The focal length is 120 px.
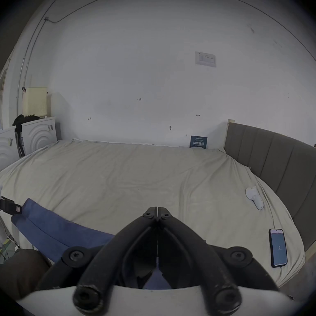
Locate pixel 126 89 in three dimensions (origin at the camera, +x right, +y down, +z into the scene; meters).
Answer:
(-0.331, -0.729, 1.084)

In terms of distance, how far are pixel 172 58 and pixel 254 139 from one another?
1063mm

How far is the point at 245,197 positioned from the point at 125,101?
1.29m

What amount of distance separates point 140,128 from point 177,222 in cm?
120.9

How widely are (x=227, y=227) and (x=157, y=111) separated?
1.12 meters

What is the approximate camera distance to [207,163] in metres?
0.73

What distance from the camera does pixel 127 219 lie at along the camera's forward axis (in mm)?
329

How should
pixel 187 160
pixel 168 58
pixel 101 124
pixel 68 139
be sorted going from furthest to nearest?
pixel 68 139, pixel 101 124, pixel 168 58, pixel 187 160

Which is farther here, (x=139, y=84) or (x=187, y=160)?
(x=139, y=84)

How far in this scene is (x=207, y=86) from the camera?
976mm

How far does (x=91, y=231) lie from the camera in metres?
0.26

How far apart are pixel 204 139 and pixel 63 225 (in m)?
1.28

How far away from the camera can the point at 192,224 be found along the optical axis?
12.60 inches

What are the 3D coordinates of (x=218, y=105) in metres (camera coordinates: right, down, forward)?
(0.629, -0.541, 1.025)

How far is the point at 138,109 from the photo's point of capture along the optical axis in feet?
3.77

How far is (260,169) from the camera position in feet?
1.61

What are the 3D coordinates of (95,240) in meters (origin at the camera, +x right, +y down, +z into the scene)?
(-0.167, 0.222, 0.235)

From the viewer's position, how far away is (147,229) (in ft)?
0.24

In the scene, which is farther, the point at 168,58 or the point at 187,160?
the point at 168,58

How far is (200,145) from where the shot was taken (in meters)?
1.20

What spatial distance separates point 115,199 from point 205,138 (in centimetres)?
107.1

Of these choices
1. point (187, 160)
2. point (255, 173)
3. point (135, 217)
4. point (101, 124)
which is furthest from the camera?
point (101, 124)

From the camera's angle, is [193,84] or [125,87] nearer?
[193,84]
